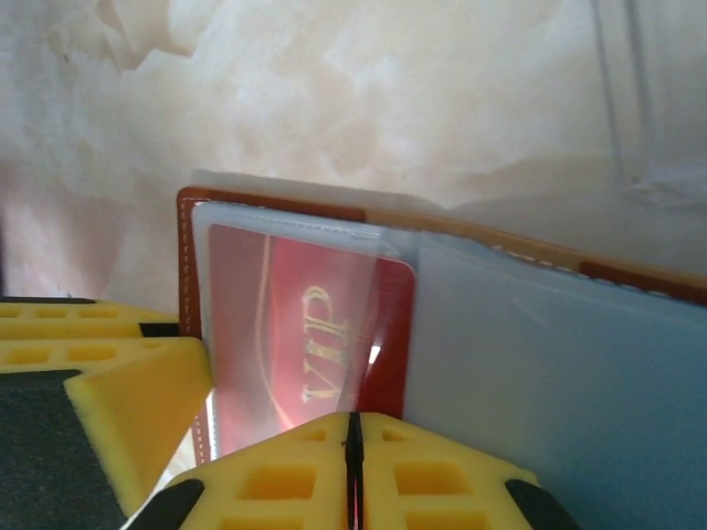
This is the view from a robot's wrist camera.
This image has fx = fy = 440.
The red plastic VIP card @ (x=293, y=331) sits 10.1 centimetres from the camera.
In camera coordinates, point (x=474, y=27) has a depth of 7.2 centimetres.
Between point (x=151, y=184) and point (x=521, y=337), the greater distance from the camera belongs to point (x=151, y=184).
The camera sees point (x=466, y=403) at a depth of 7.6 centimetres.
